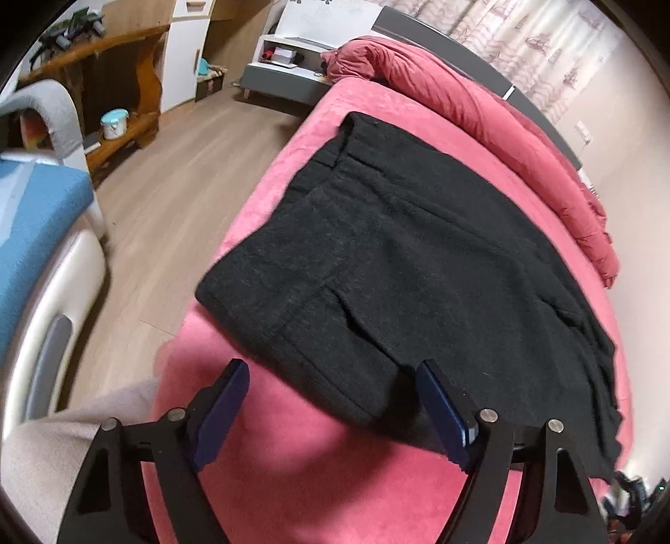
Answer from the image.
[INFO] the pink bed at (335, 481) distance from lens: 114 millimeters
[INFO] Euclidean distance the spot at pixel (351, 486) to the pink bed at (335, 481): 10 millimeters
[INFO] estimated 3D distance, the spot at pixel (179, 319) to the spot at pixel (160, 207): 412 millimeters
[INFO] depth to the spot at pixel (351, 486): 114 millimeters
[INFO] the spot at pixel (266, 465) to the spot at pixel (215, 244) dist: 704 millimeters
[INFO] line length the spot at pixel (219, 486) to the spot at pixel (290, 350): 84 millimeters
